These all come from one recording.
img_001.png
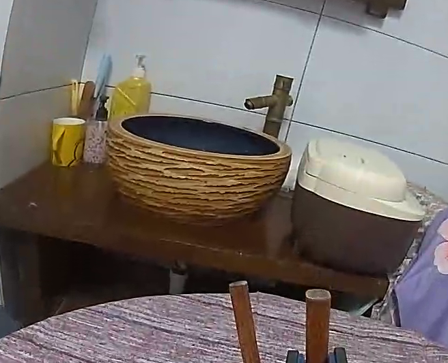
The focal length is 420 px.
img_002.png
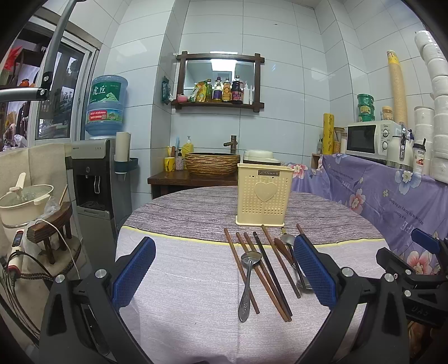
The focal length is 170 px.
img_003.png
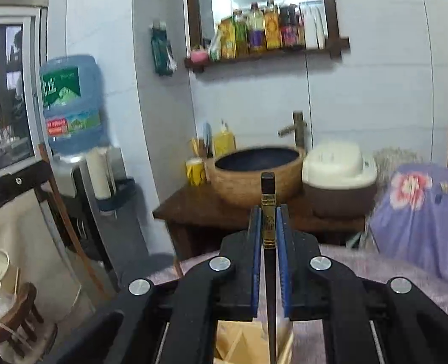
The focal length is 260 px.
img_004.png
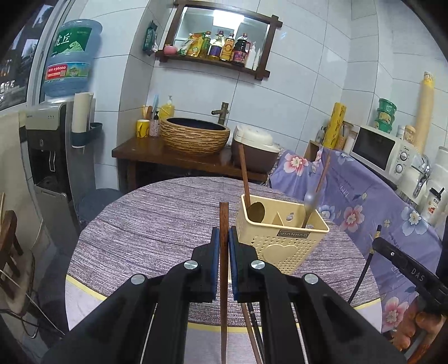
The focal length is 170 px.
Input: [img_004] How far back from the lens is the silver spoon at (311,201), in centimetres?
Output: 27.4 centimetres
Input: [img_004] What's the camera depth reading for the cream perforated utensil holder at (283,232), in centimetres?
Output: 22.2 centimetres
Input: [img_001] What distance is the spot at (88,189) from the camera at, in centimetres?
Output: 86.1 centimetres
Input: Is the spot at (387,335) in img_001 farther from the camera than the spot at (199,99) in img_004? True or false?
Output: false
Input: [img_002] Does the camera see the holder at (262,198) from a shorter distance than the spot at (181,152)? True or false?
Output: true
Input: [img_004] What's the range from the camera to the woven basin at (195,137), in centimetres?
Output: 75.9 centimetres
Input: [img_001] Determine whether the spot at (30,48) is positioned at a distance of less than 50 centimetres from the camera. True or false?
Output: false
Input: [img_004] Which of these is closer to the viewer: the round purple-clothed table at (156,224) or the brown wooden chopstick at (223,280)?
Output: the brown wooden chopstick
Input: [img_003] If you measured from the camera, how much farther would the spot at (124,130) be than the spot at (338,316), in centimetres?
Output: 97.8 centimetres
